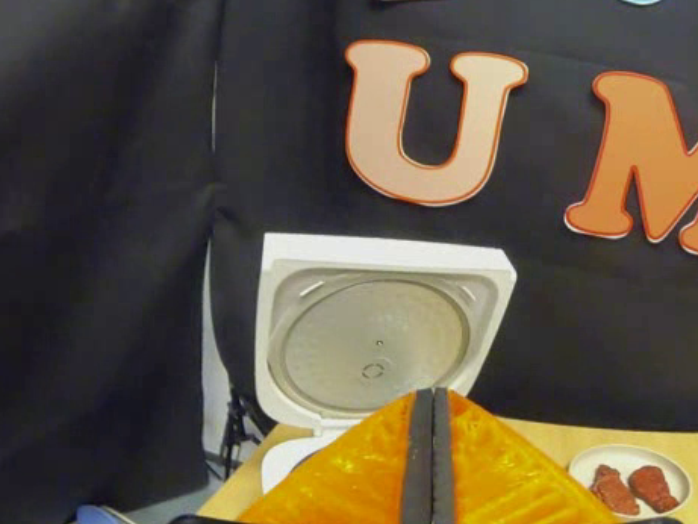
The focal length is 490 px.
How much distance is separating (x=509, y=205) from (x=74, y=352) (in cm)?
76.3

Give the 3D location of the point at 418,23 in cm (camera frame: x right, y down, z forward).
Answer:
(9.9, -42.8, 67.6)

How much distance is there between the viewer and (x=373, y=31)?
703 mm

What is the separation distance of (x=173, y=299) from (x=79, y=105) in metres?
0.470

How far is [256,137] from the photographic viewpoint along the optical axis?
0.832 meters

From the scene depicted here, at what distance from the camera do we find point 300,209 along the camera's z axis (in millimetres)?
873

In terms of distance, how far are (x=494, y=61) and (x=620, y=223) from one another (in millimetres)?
354

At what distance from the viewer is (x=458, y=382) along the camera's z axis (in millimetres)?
425

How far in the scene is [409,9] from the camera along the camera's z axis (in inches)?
26.49

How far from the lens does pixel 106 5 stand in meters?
0.542

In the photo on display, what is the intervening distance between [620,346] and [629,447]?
21.1 centimetres

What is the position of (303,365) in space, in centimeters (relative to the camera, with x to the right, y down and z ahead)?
(-3.7, 9.2, 36.9)

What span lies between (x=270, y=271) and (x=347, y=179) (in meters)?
0.536

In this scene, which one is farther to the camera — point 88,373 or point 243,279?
point 243,279

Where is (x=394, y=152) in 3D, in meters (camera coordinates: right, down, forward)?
(0.070, -0.198, 0.749)

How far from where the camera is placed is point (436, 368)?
414mm

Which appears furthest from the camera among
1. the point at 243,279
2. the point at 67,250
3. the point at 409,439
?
the point at 243,279

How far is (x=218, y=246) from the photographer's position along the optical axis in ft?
3.183

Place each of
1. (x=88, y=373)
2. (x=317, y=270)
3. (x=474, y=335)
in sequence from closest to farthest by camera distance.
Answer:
(x=317, y=270) < (x=474, y=335) < (x=88, y=373)

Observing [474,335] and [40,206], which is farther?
[40,206]

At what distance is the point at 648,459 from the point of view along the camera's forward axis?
582 mm

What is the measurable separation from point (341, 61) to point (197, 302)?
0.632m

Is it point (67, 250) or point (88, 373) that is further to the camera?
point (88, 373)
